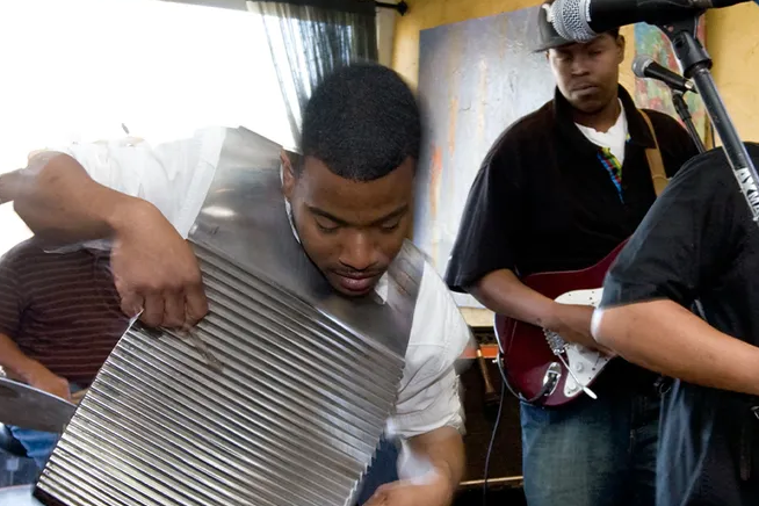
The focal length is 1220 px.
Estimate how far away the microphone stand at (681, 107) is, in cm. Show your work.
Opposite edges: (634, 63), (708, 148)
Real size across the line of sight ~ 18.2 cm
Apparent size = sqrt((708 - 634)**2 + (148 - 63)**2) = 113 px
Distance from the camera = focal length * real size / apparent size = 1220 * 18.2 / 113 = 196.5 cm
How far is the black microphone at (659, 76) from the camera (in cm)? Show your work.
Opposite edges: (633, 63), (690, 87)
Real size across the line of sight ~ 10.0 cm
Apparent size = sqrt((690 - 633)**2 + (87 - 63)**2) = 62 px
Distance from the camera = focal length * real size / apparent size = 1220 * 10.0 / 62 = 196.8 cm
